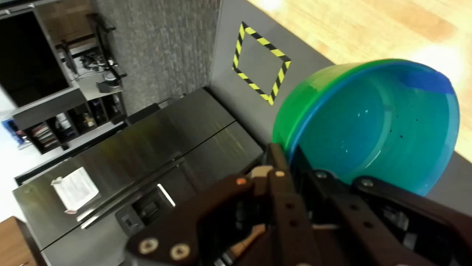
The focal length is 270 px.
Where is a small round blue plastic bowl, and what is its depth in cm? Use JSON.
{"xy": [367, 125], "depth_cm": 21.7}
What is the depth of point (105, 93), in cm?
458.7
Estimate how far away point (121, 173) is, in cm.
200.9
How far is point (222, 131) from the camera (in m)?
2.442
